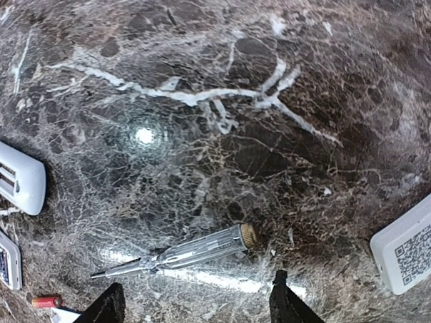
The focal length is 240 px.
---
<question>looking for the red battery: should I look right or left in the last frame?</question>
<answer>Left.</answer>
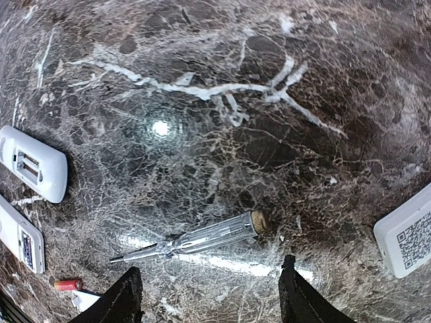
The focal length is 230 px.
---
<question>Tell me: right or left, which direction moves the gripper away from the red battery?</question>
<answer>Right.</answer>
